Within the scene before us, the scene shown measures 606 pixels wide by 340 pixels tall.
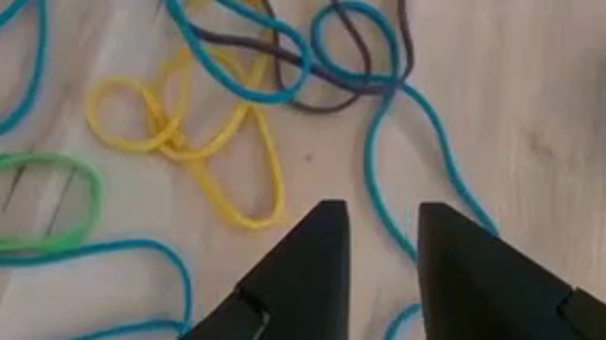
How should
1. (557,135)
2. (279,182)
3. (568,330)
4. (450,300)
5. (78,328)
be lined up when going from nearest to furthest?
(568,330)
(450,300)
(78,328)
(279,182)
(557,135)

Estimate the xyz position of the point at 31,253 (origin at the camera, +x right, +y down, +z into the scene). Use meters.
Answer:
(-0.070, 0.021, 0.184)

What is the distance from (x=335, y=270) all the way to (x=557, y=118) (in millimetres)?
182

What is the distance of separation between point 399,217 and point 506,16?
0.087 meters

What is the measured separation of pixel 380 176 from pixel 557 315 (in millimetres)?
146

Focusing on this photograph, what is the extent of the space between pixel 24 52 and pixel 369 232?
0.111 m

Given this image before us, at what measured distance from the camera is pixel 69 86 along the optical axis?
197mm

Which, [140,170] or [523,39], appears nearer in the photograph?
[140,170]

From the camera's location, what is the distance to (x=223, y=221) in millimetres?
200

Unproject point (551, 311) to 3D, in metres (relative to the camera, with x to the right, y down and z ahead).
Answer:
(0.025, 0.014, 0.071)

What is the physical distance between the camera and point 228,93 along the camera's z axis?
20.9cm

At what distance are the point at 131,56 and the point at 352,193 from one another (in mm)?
77

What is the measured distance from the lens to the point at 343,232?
93 millimetres

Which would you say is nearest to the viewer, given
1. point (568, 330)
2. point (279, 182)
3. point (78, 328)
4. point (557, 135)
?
point (568, 330)

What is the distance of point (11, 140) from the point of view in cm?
19.0

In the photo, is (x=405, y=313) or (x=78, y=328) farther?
(x=405, y=313)

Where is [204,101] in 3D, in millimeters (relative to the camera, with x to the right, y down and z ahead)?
(-29, -20, 207)

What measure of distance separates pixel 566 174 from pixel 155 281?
13.9cm

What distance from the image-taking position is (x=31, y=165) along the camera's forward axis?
0.622ft

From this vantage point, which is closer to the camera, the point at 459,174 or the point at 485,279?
the point at 485,279

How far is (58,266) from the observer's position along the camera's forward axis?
0.609 ft

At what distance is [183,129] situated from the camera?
203 millimetres

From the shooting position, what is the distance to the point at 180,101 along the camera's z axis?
204 mm
